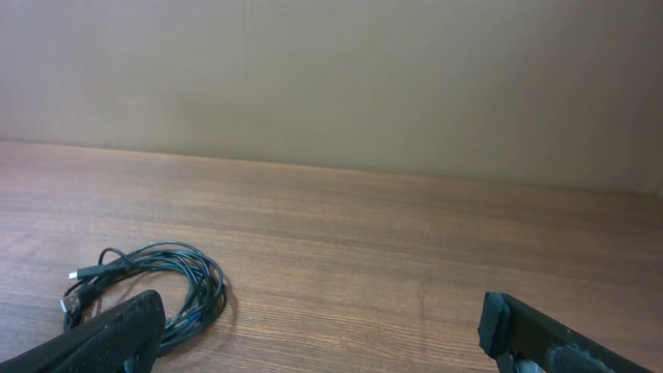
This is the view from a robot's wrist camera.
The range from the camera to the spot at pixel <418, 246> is 427 mm.
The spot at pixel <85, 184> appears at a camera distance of 537 mm.
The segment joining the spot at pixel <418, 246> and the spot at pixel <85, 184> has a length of 523 mm.
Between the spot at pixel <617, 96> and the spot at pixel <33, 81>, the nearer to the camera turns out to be the spot at pixel <617, 96>.
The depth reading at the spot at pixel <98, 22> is 578 mm.
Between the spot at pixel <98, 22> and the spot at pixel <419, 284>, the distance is 668 mm.
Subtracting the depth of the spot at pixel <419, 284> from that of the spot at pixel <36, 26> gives 229 mm.
